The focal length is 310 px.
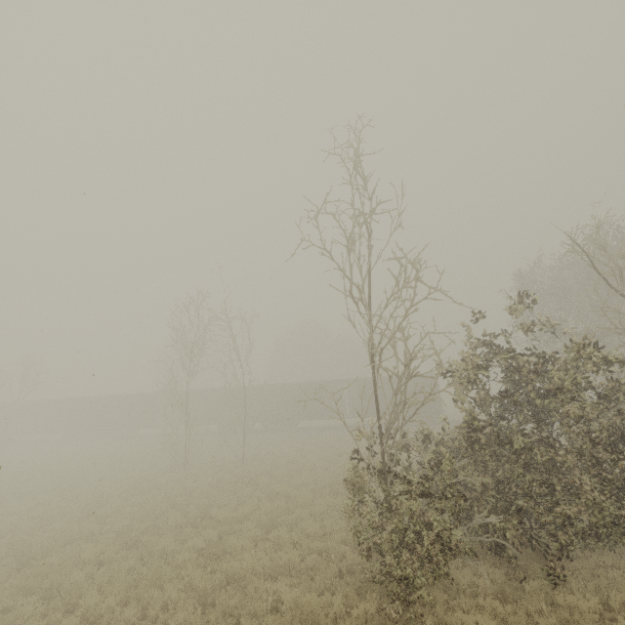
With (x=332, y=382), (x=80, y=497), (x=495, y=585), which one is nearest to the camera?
(x=495, y=585)

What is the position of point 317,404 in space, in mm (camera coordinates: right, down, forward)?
(551, 9468, 32062)

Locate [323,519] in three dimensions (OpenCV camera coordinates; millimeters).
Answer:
(441, 8117, 12281)

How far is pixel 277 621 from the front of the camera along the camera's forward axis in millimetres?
6254

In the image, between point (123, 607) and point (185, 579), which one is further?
point (185, 579)

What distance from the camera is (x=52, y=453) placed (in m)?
29.3

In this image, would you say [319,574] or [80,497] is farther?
[80,497]

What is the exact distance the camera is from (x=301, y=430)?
107ft

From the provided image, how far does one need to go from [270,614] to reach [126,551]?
6.23 m

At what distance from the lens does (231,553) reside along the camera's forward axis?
10.0 meters

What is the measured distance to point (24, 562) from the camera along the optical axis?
33.1 ft

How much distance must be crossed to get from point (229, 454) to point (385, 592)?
1884 centimetres

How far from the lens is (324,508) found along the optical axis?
12.7m

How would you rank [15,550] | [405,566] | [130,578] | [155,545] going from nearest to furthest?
[405,566]
[130,578]
[155,545]
[15,550]

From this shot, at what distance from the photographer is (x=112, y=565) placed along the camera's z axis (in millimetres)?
9484

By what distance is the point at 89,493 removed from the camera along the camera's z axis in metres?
17.0

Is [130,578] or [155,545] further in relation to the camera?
[155,545]

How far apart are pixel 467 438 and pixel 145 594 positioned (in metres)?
9.47

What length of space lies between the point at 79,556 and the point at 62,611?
2.99 metres

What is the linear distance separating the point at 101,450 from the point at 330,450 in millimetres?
22764

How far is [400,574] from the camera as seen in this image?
6.35m

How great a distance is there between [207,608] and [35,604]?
4.16 m
